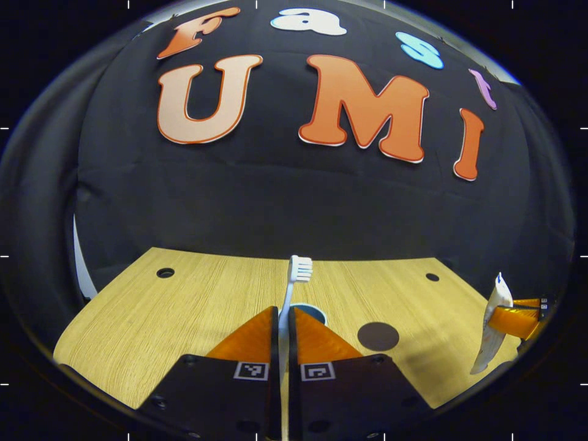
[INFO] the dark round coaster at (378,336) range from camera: 32.6 cm.
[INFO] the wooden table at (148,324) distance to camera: 27.7 cm.
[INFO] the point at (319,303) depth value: 44.4 cm.
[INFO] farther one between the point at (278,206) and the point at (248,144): The point at (278,206).
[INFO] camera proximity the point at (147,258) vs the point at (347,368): The point at (347,368).
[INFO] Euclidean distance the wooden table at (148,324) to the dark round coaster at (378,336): 50.1 cm.
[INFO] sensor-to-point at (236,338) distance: 8.1 cm.
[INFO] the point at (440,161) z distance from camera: 48.6 cm.
